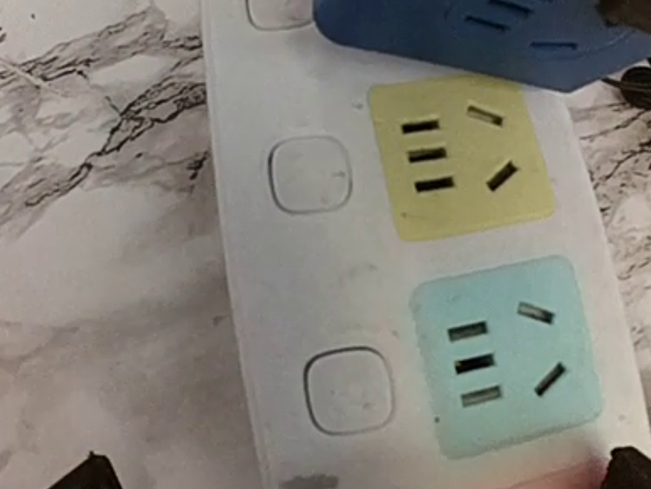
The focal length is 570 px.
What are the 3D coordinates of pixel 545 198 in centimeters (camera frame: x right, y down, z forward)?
(4.5, -0.9, 10.9)

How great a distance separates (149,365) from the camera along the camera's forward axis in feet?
0.42

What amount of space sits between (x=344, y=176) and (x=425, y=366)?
0.04 m

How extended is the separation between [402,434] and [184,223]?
0.239ft

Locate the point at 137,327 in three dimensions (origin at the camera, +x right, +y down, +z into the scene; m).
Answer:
(-0.045, 0.020, 0.131)

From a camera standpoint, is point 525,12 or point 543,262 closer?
point 525,12

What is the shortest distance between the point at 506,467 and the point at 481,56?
7.6 cm

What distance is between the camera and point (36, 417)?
12.6 cm

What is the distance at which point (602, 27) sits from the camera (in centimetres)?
7.9

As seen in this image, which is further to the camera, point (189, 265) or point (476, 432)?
point (189, 265)

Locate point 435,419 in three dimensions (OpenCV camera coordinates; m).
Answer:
(0.020, 0.032, 0.100)

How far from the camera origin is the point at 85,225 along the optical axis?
0.14 metres

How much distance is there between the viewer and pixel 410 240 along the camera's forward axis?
10.7cm

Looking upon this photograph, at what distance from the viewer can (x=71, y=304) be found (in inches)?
5.19

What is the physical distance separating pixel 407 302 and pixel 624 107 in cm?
9.8

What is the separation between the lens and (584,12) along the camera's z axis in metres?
0.07

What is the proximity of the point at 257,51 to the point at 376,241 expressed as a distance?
0.155ft

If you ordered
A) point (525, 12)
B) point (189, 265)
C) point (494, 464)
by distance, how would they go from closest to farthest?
point (525, 12), point (494, 464), point (189, 265)

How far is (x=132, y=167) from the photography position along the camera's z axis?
0.459ft

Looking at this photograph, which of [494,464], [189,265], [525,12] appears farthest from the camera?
[189,265]

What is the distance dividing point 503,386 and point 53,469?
0.349 feet

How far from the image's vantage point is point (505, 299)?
4.13 inches

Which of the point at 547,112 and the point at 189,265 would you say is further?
the point at 189,265
